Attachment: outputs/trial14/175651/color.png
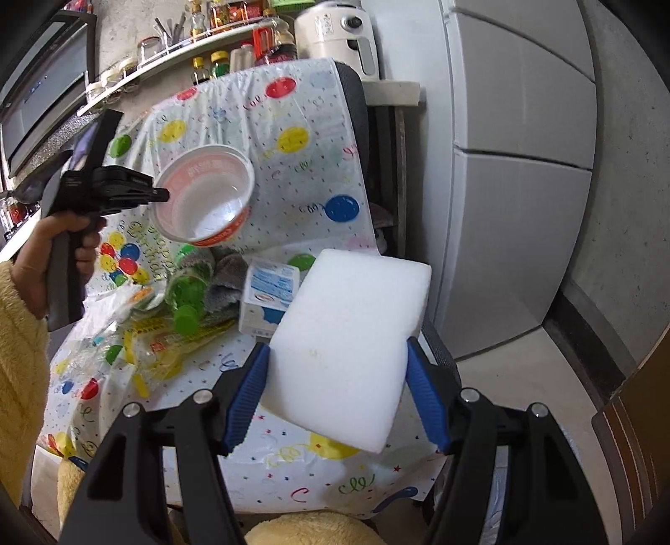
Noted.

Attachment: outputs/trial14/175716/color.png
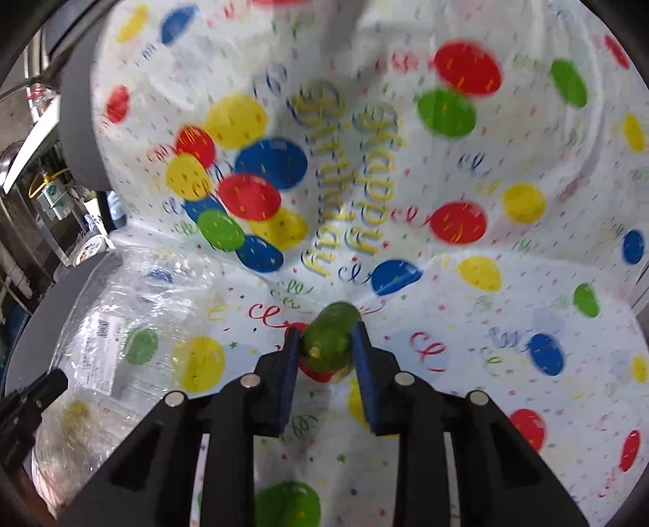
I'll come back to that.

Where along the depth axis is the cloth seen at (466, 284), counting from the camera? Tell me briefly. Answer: The cloth seen at (466, 284) sits about 182 millimeters away.
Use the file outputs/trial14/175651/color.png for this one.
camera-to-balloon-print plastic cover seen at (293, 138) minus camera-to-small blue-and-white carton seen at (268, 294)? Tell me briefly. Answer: Roughly 77 millimeters farther from the camera.
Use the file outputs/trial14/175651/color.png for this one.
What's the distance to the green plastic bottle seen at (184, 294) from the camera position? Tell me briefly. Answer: Close to 284 millimeters.
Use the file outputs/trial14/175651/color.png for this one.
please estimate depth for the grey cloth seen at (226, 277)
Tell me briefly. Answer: That's 313 millimeters.
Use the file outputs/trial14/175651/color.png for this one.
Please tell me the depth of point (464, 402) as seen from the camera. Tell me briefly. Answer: Approximately 67 millimeters.
